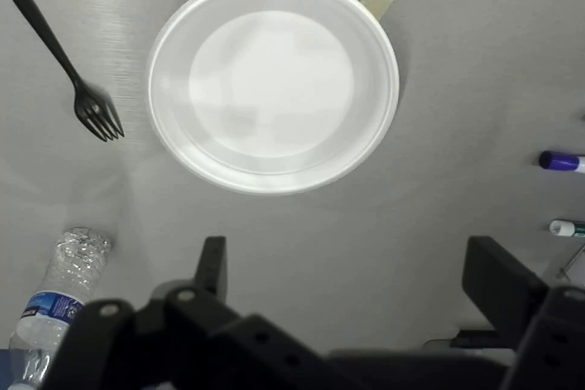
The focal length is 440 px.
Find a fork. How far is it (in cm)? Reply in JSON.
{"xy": [94, 106], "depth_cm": 42.2}
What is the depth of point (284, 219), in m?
0.533
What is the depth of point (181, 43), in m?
0.366
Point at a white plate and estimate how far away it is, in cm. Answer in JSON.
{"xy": [273, 85], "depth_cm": 40.7}
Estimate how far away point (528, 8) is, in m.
0.359
